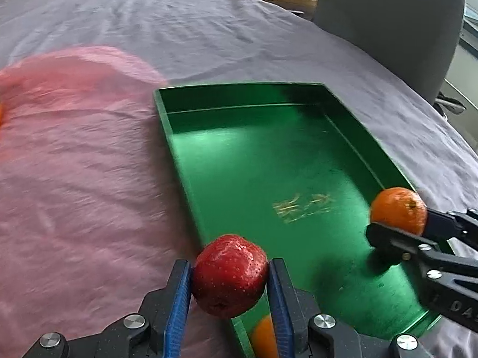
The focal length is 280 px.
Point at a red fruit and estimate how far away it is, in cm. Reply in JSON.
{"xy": [229, 281], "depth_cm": 10.6}
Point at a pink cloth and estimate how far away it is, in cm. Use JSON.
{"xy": [49, 206], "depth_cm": 19.1}
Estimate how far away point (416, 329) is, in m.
0.173
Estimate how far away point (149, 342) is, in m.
0.072
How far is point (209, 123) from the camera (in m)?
0.295
